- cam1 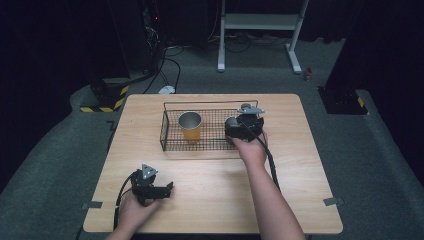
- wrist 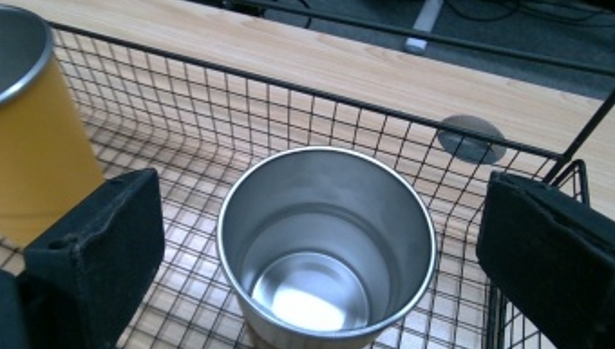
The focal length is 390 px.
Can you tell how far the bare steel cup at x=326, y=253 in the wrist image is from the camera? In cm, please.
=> 20.9 centimeters
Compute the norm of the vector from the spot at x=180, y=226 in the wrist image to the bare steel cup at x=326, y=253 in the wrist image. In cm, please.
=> 9.2 centimeters
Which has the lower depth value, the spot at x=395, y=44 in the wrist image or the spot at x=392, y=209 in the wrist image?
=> the spot at x=392, y=209 in the wrist image
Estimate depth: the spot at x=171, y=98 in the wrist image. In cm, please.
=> 30.6 centimeters
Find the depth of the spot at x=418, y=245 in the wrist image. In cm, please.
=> 14.9 centimeters
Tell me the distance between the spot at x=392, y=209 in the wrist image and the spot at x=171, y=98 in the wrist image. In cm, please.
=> 21.5 centimeters
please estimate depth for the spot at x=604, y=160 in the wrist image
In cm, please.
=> 28.8 centimeters
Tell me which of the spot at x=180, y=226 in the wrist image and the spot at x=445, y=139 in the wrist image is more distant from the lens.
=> the spot at x=445, y=139 in the wrist image
